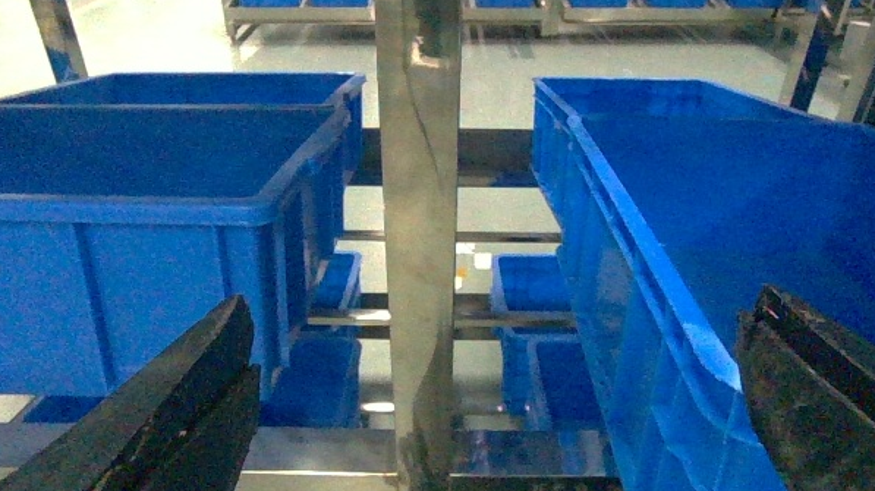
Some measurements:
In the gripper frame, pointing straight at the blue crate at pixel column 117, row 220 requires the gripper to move down.
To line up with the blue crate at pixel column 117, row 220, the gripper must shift left.
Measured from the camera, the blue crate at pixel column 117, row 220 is 0.402 m away.
